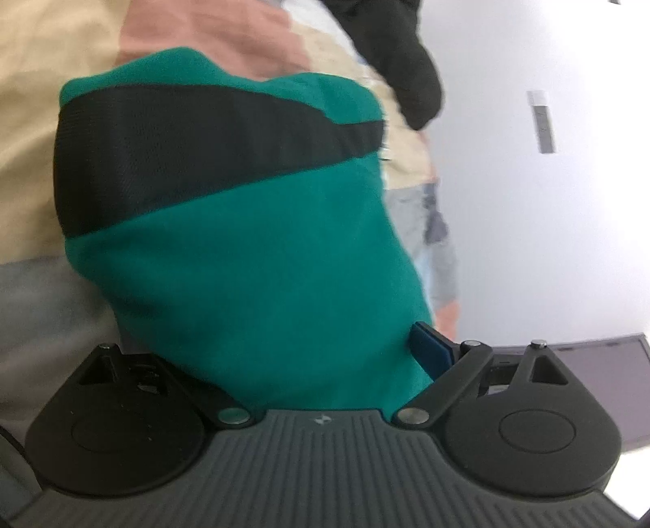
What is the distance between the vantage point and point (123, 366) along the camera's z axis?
0.077 metres

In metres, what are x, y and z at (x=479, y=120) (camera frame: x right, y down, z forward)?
(0.828, -0.722, 1.374)

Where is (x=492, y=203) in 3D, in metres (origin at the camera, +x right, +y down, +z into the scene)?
(0.932, -0.290, 1.514)

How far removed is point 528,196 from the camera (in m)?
1.399

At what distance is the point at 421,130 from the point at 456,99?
99.6cm

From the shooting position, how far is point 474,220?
1.598 metres

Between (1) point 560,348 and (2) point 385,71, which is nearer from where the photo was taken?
(2) point 385,71

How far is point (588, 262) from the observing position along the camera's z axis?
131.7cm

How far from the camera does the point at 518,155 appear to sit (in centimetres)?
134.8

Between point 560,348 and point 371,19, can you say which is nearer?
point 371,19

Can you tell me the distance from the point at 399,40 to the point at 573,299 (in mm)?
1835

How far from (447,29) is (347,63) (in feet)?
4.686

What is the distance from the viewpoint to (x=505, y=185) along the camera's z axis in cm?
144.0

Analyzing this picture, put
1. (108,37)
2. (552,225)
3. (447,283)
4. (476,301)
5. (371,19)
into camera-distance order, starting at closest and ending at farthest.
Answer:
(108,37) < (371,19) < (447,283) < (552,225) < (476,301)

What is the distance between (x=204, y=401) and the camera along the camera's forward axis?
65 mm

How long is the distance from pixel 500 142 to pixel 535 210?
425mm

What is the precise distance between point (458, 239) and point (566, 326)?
38.42 inches

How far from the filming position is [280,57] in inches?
9.23

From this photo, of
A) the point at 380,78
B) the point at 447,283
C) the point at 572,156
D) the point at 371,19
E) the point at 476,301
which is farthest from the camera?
the point at 476,301

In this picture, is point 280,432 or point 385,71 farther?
point 385,71

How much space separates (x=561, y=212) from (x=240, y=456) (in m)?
1.870

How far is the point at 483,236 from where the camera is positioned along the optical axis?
1605 millimetres

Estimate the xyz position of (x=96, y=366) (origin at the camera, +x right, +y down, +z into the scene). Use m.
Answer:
(-0.073, 0.036, 0.074)
